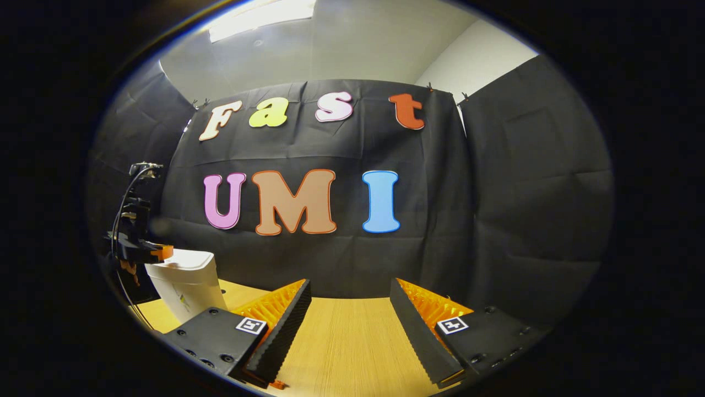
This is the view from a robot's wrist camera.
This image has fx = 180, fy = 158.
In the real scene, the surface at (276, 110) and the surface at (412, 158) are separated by 72.8 cm, point to point.
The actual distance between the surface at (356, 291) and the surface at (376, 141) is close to 70.2 cm.
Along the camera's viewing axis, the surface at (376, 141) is 68.6 cm out.
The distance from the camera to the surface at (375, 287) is 68.3 cm.
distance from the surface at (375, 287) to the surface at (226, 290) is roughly 68.1 cm
